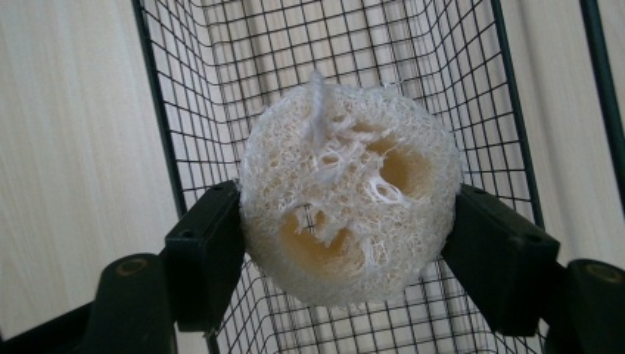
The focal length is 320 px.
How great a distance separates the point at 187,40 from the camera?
8.45 inches

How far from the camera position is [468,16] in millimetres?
204

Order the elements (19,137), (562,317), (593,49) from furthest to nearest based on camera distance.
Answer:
1. (19,137)
2. (593,49)
3. (562,317)

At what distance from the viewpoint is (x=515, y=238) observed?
0.220ft

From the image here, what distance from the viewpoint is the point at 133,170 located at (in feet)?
0.716

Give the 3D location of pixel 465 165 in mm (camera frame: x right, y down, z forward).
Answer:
(99, -7, 206)

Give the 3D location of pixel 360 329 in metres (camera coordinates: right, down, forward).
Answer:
(0.032, 0.102, 0.214)

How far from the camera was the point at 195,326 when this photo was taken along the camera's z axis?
7.2 centimetres

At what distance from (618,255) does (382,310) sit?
0.155 m

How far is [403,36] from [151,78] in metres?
0.154

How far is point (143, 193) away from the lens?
21.8 cm

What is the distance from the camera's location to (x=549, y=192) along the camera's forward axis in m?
0.206

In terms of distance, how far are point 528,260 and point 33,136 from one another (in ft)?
0.944

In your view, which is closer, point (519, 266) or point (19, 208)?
point (519, 266)

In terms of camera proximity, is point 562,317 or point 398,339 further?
point 398,339

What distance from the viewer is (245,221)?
85 millimetres

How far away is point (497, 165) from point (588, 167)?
5.8 cm
